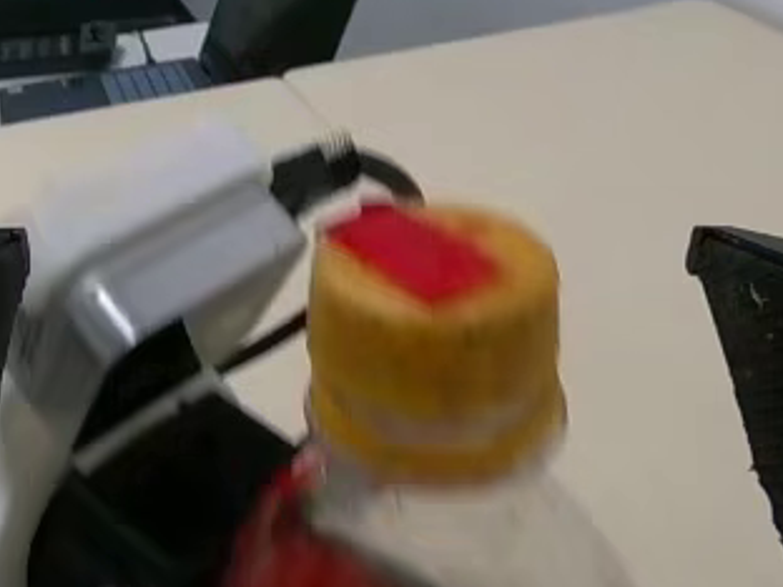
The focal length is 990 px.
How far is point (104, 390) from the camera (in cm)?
14.2
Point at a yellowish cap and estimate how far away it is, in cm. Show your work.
Pixel: (435, 387)
Endpoints: (436, 206), (436, 480)
Span in the image = 480 - 206 = 274 px
Actual span: about 2.8 cm
Depth = focal length * actual span / span in the image = 990 * 2.8 / 274 = 10.1 cm
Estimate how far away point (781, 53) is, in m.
0.709
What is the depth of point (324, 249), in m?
0.105
